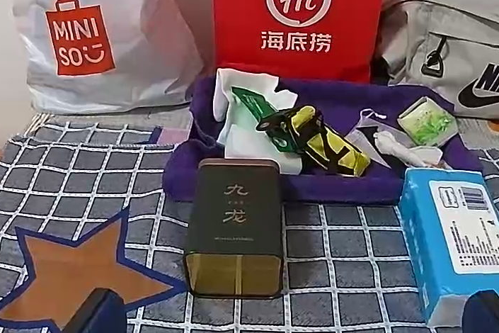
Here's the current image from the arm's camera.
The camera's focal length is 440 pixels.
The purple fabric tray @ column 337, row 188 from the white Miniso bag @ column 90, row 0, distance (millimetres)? Around 355 mm.
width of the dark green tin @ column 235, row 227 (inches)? That'd be about 3.1 in.
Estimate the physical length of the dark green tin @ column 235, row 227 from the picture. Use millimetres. Best guess, 130 mm.
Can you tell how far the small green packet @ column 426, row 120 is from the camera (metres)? Its depth is about 0.547 m.
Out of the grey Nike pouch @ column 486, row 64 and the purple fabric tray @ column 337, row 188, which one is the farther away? The grey Nike pouch lies farther out.
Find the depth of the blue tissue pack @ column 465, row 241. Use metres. 0.365 m from the camera.
